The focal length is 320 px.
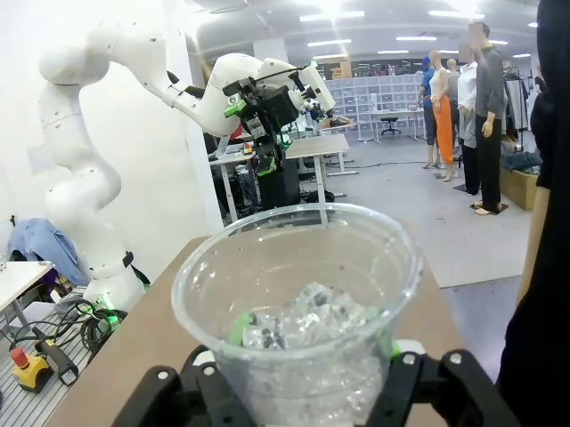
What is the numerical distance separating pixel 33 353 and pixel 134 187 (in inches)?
53.23

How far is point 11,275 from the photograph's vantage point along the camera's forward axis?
0.94 metres

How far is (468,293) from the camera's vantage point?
1.77 meters

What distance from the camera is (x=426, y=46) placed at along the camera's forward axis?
4816 millimetres

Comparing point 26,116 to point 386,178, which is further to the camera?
point 386,178

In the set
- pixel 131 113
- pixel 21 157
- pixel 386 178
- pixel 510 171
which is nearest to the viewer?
pixel 131 113

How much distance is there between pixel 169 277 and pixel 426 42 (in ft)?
19.72

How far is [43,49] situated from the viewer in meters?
0.49

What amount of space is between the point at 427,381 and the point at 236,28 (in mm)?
5561

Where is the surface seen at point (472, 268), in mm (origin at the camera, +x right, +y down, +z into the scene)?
(1352, 311, 1989)

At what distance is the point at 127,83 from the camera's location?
158.0 cm

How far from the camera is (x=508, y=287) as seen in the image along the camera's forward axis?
5.523 ft

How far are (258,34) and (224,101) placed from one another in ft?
17.17

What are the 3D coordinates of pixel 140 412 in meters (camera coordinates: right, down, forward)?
(-0.041, 0.055, 0.078)

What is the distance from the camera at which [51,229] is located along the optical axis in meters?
2.01

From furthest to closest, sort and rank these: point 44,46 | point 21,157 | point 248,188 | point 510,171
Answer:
point 248,188, point 510,171, point 21,157, point 44,46

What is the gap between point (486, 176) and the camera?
2595mm

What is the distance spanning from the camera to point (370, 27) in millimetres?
4766

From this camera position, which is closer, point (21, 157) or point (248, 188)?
point (21, 157)

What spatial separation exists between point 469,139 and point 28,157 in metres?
4.02

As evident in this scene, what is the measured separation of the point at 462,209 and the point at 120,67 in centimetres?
312.2

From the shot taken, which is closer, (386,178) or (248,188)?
(248,188)

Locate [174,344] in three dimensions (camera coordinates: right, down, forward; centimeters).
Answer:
(-16.9, 19.4, 48.0)
